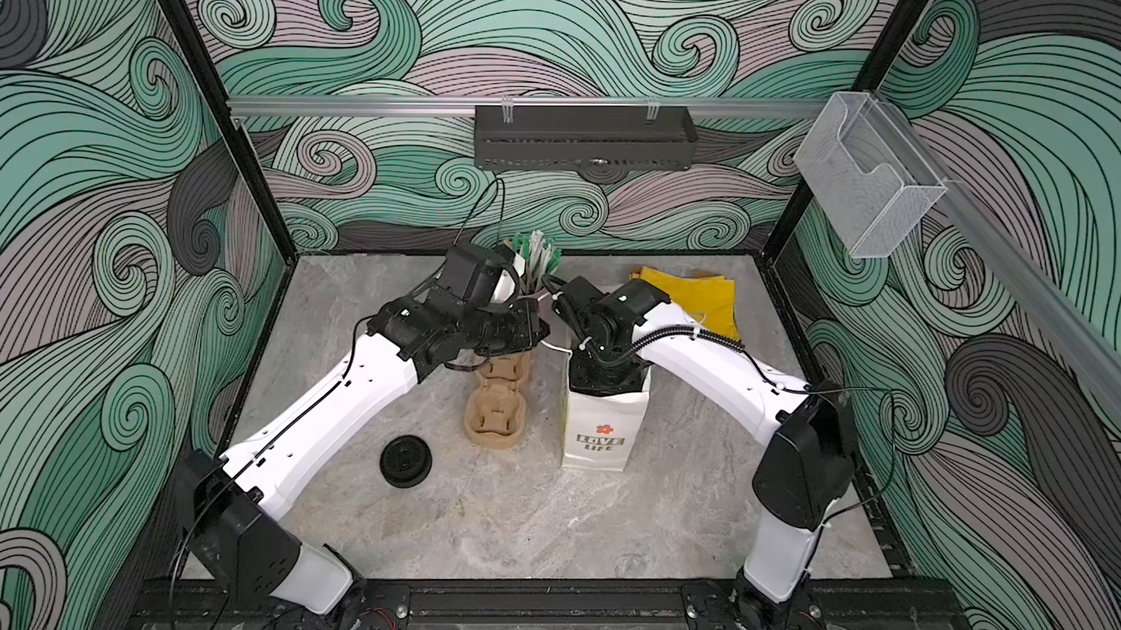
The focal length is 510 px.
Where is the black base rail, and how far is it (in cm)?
(827, 616), 76.2 cm
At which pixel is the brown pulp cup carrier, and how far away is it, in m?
(494, 418), 0.928 m
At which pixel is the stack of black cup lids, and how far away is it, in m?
(406, 460), 0.875 m
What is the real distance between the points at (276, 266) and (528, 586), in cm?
90.2
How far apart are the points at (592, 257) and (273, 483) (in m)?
0.96
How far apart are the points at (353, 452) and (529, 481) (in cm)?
32.2
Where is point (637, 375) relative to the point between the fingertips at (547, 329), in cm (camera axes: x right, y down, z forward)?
12.0, 6.0, -4.6
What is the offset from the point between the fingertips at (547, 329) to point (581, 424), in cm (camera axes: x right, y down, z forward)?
5.4, 15.0, 3.7
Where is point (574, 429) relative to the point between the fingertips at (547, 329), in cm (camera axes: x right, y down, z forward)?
4.5, 15.8, 4.2
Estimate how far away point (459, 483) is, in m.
0.88
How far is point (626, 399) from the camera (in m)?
0.69
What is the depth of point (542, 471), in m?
0.89
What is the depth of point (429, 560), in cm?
80.1
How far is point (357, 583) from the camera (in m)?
0.65
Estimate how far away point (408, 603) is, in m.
0.75
